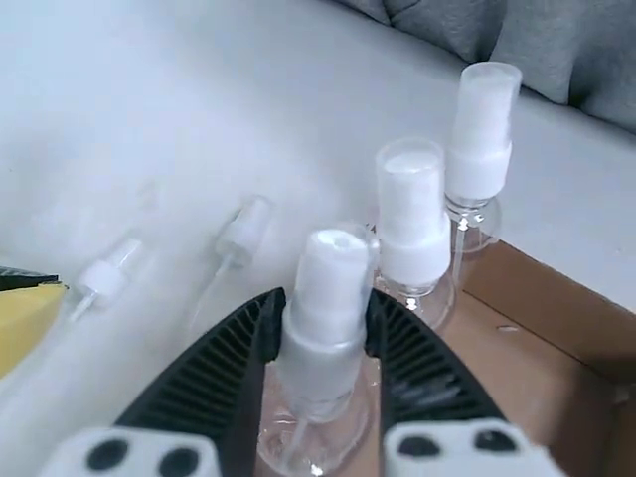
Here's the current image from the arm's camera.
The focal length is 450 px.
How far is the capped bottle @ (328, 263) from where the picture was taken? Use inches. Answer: The depth is 4.5 inches.
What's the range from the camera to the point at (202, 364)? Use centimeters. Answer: Somewhere near 9.8 centimeters.
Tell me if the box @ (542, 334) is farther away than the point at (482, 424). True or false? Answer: true
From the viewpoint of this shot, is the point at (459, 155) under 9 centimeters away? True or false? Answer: false
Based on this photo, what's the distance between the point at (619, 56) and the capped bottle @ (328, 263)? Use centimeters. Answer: I get 25.1 centimeters.
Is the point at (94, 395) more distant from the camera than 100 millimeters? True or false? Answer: true
